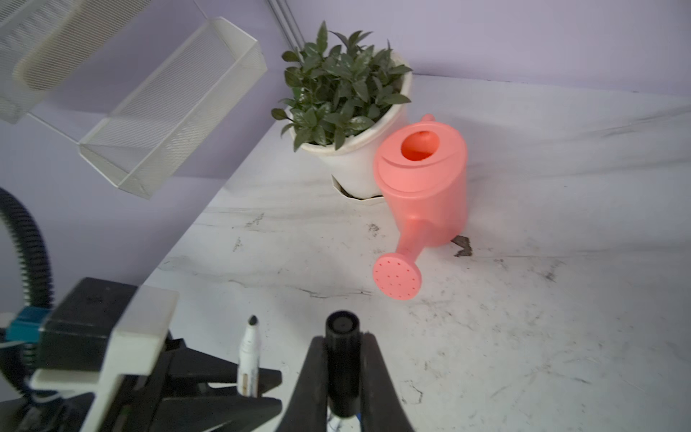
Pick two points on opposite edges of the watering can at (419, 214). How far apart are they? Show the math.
Actual size ≈ 17.1 cm
Edge pixels: (419, 289), (420, 121)
Apparent size = √((420 − 419)² + (289 − 121)²) = 168 px
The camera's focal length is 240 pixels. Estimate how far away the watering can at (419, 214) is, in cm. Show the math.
Depth = focal length × actual size ÷ apparent size = 240 × 17.1 ÷ 168 = 24.4 cm
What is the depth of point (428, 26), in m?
0.410
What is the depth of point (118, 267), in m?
0.537
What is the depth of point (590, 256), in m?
0.251
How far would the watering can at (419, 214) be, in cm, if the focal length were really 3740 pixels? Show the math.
Depth = focal length × actual size ÷ apparent size = 3740 × 17.1 ÷ 168 = 380.7 cm
